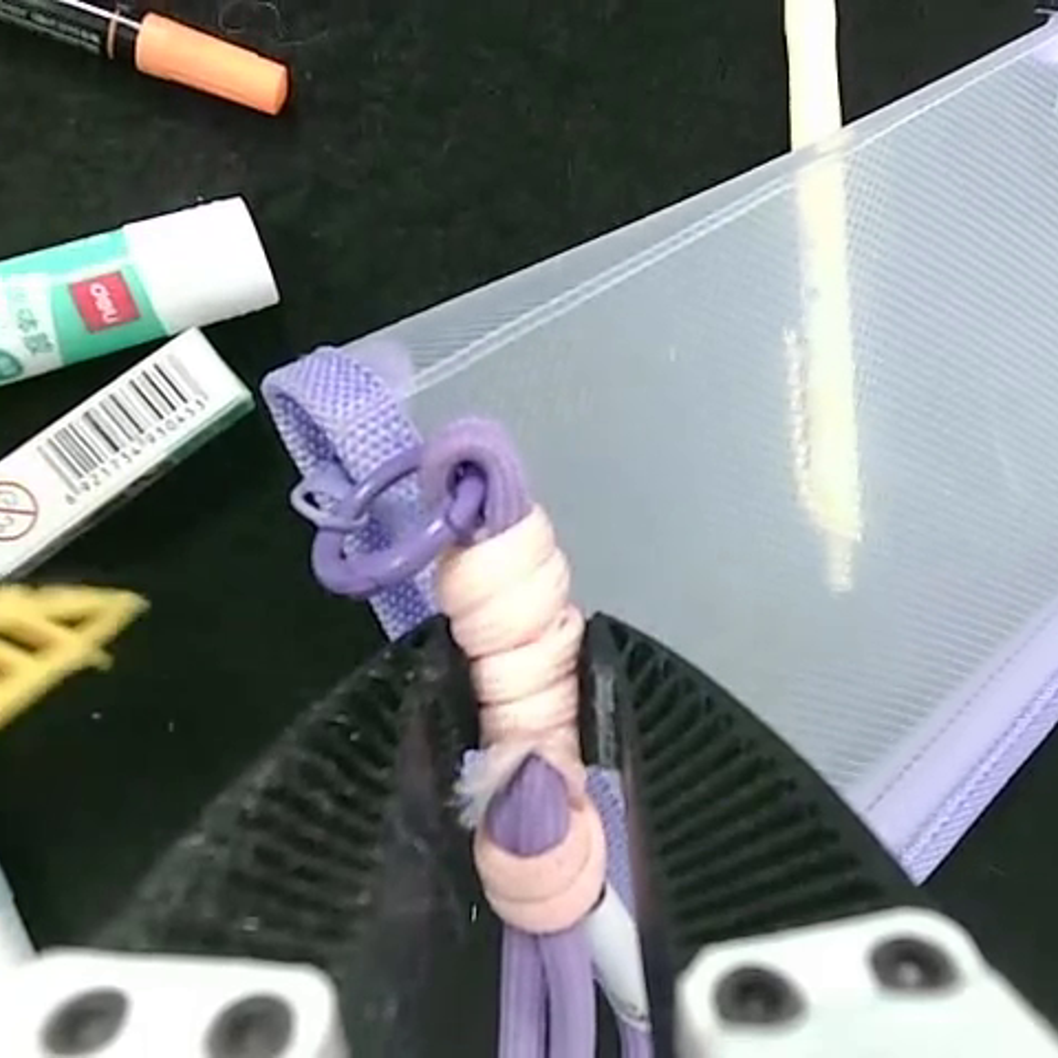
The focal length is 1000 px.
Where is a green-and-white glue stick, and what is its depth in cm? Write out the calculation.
Pixel: (80, 309)
Opposite edges: (61, 246), (94, 358)
Size in pixels = sqrt((94 - 61)^2 + (358 - 246)^2) = 117 px
True size ≈ 1.9 cm
Depth = focal length * true size / size in pixels = 1000 * 1.9 / 117 = 16.2 cm
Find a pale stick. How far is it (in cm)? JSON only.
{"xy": [810, 91], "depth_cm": 22.7}
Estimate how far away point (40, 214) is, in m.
0.188
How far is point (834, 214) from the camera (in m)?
0.224
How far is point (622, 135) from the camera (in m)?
0.215
